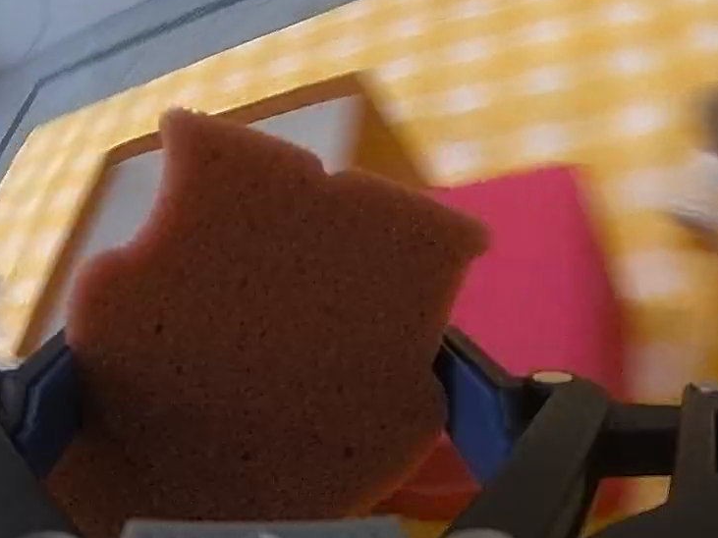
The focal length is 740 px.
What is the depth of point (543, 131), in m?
0.482
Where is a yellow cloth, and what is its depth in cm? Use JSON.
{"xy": [574, 44], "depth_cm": 51.4}
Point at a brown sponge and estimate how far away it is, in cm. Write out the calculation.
Position in the image: (252, 346)
Opposite edges: (68, 312), (442, 398)
Size in the image = sqrt((442 - 68)**2 + (398 - 312)**2) = 384 px
Physical size ~ 6.2 cm
Depth = focal length * physical size / size in the image = 740 * 6.2 / 384 = 11.9 cm
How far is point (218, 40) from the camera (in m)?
1.818
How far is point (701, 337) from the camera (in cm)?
32.3
